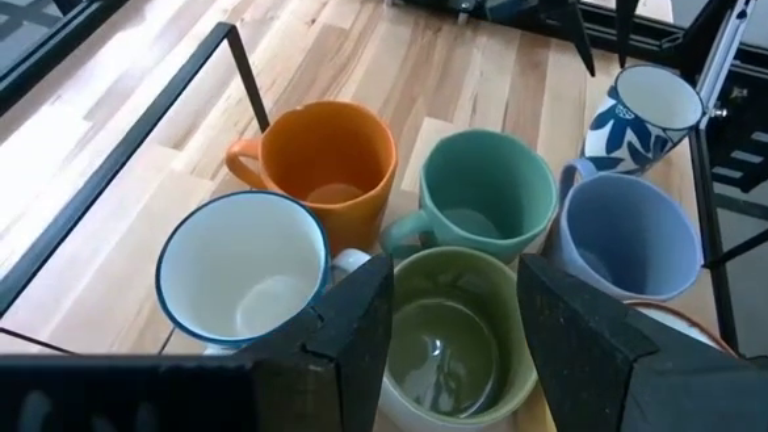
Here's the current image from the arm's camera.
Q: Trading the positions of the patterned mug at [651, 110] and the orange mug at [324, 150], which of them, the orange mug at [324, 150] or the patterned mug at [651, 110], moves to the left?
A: the patterned mug
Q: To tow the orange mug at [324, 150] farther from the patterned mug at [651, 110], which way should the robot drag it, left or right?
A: left
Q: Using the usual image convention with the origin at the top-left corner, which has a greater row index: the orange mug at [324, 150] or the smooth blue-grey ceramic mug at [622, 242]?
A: the smooth blue-grey ceramic mug
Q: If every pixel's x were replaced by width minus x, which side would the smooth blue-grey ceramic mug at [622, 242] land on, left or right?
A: left
